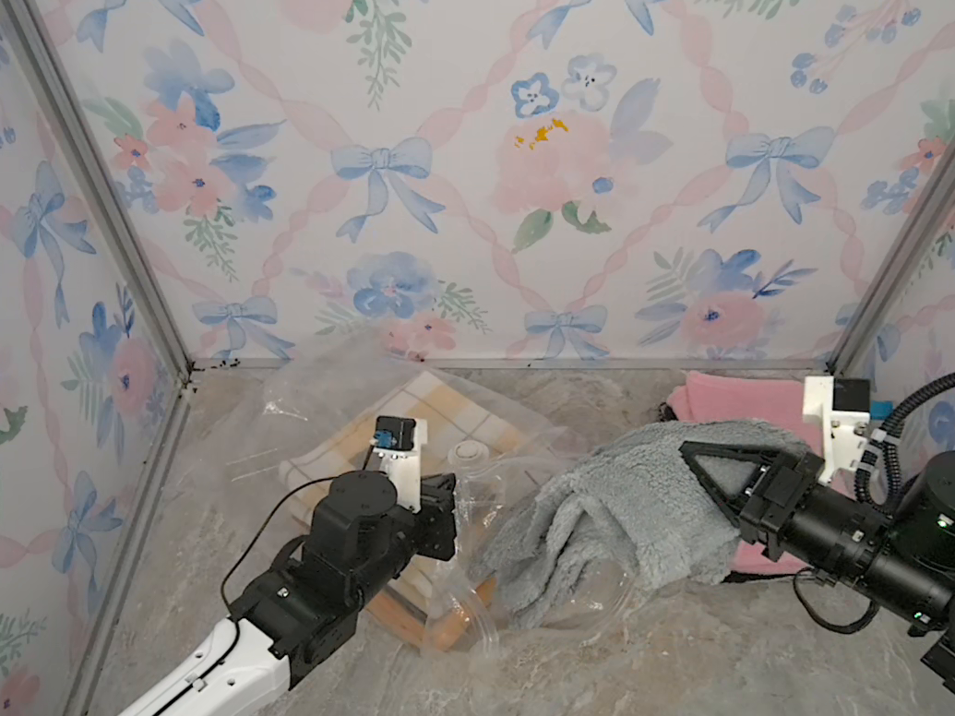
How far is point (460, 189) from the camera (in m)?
1.02
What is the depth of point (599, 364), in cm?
127.3
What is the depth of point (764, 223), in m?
1.06
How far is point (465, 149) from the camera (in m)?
0.97
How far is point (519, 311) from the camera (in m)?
1.19
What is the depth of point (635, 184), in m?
1.02
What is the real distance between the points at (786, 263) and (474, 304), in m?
0.51
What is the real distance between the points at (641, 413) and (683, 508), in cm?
66.5
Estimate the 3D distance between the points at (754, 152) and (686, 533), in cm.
69.6
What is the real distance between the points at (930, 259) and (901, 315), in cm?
10.2
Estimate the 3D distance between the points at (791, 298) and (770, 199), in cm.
20.0
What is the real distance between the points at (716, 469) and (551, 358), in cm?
75.4
